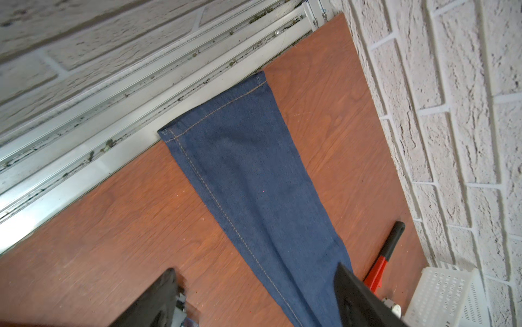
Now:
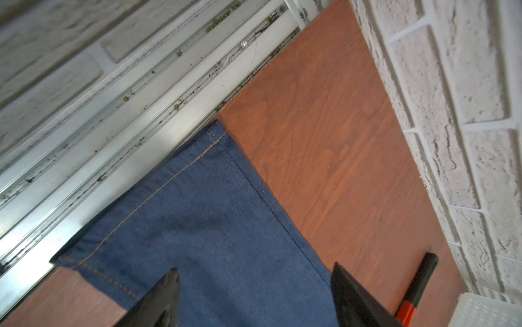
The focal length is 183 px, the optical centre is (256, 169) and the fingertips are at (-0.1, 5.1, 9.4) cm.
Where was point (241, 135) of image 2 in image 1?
[274, 88]
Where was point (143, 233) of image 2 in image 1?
[209, 134]
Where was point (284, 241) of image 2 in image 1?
[295, 171]
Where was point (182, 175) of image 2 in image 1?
[238, 101]
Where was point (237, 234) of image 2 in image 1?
[266, 154]
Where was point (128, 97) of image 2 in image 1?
[196, 53]
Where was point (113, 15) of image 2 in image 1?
out of view
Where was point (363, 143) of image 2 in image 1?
[351, 118]
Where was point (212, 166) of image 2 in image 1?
[256, 101]
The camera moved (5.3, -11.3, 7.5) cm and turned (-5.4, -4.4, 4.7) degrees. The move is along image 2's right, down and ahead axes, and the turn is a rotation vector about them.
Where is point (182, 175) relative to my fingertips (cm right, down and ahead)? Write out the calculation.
In image 1: (238, 101)
Lens distortion: small, but non-square pixels can throw off triangulation
Depth by eye ≈ 16.8 cm
Right of the camera = (x - centre x) · depth / focal length = (182 - 256) · 16.8 / 183 = -6.8 cm
Down from the camera = (y - centre y) · depth / focal length = (175 - 169) · 16.8 / 183 = 0.6 cm
From the fingertips = (right, down, depth) - fingertips = (-6.8, 0.6, 16.8) - (-0.1, 5.1, 9.4) = (-6.7, -4.5, 7.4) cm
Between the fingers? no
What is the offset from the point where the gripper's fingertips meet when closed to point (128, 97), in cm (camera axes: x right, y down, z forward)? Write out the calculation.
In image 1: (196, 53)
Lens distortion: small
With the camera's turn undone = (196, 53) rotated by (5.4, 4.4, -4.7) degrees = (198, 36)
Disparity in x = 198 - 128 = 70 px
Pixels from centre = 198 - 256 = -58 px
Depth = (focal length · move right - pixels from centre · move ahead) / disparity = (183 · 5.3 - (-58) · 7.5) / 70 = (969.9 - (-435)) / 70 = 1404.9 / 70 = 20.1 cm
Right of the camera ≈ -14.1 cm
Down from the camera ≈ -7.4 cm
From the fingertips = (right, down, depth) - fingertips = (-14.1, -7.4, 20.1) - (-0.1, 5.1, 9.4) = (-14.0, -12.5, 10.7) cm
Between the fingers? no
